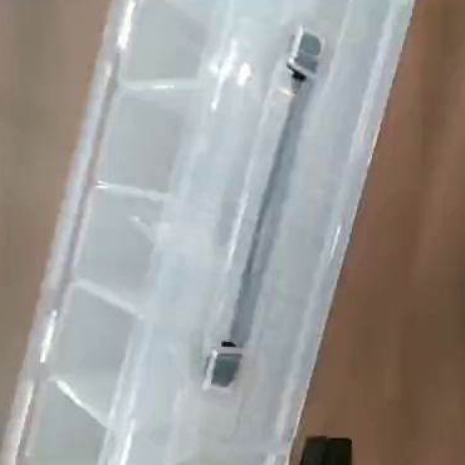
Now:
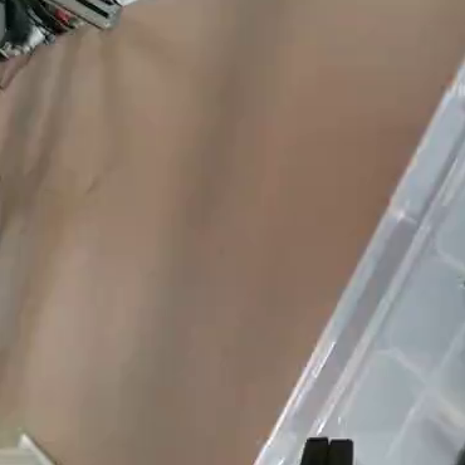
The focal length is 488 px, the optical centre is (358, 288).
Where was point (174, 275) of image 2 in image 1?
[4, 274]
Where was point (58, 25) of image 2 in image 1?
out of view
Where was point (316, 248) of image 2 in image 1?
hidden
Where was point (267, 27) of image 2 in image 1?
[52, 19]
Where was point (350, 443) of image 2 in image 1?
on the gripper
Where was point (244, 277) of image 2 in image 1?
hidden
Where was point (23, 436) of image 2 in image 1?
out of view
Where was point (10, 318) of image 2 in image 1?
out of view
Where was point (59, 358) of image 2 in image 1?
out of view
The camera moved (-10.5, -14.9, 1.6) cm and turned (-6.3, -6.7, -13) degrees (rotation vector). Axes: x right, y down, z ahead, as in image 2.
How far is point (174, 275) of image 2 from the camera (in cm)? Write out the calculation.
Match in image 1: (4, 274)
Lens distortion: too large to triangulate
Estimated depth: about 58.2 cm
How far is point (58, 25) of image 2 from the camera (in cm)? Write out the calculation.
Match in image 1: out of view, so can't triangulate
Estimated depth: about 105.6 cm
